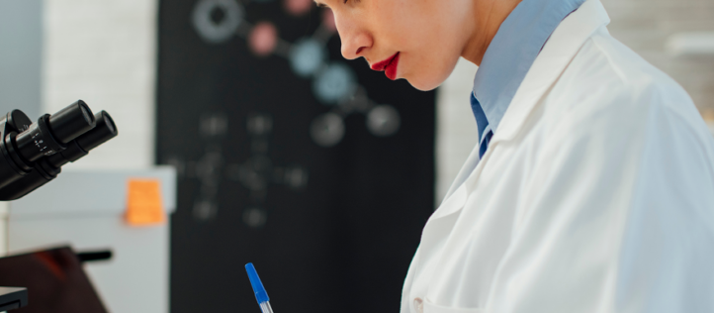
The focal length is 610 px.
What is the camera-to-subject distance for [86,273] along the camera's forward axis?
1222 millimetres

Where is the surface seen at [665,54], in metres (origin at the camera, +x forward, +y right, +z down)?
(2.59, 1.26, -0.42)

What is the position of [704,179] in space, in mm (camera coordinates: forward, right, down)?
(526, 286, 19)

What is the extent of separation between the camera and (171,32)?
2704 mm

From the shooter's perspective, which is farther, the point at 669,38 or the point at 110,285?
the point at 669,38

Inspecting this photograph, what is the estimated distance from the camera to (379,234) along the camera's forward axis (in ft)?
8.59

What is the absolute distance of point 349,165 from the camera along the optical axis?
8.64 feet

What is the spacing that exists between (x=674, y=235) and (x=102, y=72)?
2.69 m

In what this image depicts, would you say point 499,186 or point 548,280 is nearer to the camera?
point 548,280

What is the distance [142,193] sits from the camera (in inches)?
55.0

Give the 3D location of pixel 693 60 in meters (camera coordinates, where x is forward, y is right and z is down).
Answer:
(2.58, 1.36, -0.39)

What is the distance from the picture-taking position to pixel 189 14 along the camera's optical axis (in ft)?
8.84

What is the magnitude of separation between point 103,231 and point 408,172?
59.7 inches

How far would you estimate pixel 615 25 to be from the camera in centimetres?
259

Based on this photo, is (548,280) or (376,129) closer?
(548,280)

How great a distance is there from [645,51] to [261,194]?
1707 millimetres

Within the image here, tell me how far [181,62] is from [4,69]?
3.18 feet

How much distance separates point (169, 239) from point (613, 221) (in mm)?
2424

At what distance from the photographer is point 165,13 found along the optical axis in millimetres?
2707

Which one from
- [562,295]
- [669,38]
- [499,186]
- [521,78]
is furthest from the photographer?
[669,38]

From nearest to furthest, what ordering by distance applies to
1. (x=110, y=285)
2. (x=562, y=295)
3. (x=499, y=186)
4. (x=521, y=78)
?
(x=562, y=295) < (x=499, y=186) < (x=521, y=78) < (x=110, y=285)

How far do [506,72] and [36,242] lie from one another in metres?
0.95

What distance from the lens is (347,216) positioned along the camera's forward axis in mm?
2630
